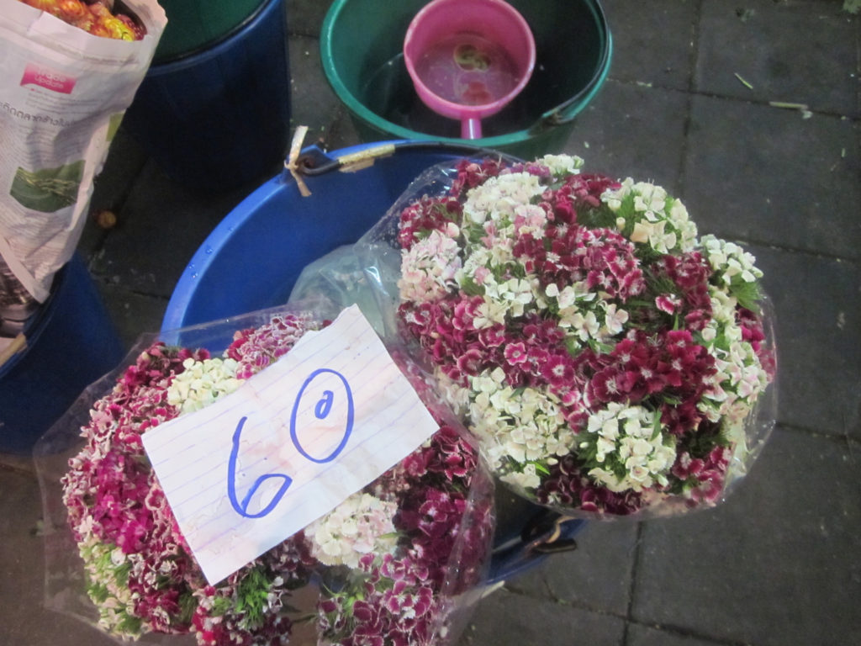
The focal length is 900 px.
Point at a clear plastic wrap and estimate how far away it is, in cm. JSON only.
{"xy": [579, 334], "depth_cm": 49.4}
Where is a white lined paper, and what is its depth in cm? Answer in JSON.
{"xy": [275, 447], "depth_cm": 48.1}
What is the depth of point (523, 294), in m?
0.498
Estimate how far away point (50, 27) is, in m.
0.531
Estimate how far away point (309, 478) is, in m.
0.474
